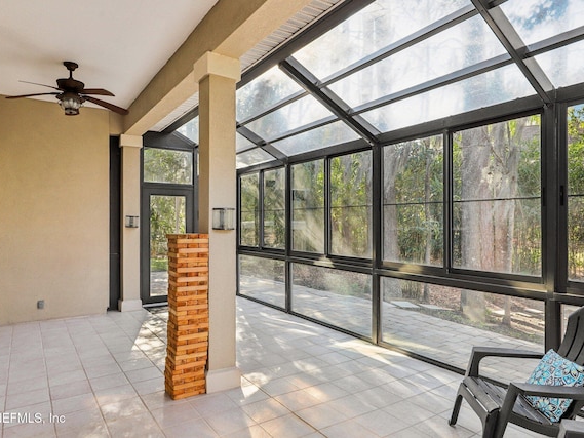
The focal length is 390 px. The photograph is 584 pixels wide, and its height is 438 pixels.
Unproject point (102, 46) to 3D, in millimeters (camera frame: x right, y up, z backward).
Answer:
(-1859, 1689, -3801)

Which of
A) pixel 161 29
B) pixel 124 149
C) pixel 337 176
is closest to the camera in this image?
pixel 161 29

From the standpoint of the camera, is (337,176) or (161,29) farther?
(337,176)

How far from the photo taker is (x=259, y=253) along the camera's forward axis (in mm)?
6861

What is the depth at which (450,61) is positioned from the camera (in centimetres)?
327

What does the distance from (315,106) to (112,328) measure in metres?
3.88

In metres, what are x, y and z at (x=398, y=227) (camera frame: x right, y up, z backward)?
(1.19, -0.09, -4.42)

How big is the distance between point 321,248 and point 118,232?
3.39 metres

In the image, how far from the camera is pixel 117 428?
8.70ft

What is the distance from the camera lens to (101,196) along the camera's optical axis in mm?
5942

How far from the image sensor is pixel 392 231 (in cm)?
449

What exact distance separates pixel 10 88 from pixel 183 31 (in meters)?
3.02

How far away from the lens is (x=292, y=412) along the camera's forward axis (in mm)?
2925

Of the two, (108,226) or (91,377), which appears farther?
(108,226)

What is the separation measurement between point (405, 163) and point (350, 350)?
2140 millimetres

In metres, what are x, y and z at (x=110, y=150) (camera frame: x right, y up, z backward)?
(-2.95, 1.12, -6.30)

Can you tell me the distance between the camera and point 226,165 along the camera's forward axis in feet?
11.0

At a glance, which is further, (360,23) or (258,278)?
(258,278)

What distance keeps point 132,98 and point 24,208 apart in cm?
215

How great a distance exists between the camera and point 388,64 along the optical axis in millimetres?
3555

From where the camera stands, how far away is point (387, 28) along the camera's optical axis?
3.19 meters

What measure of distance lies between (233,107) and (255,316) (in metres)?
3.47

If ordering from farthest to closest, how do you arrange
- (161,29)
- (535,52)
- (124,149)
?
(124,149) → (161,29) → (535,52)
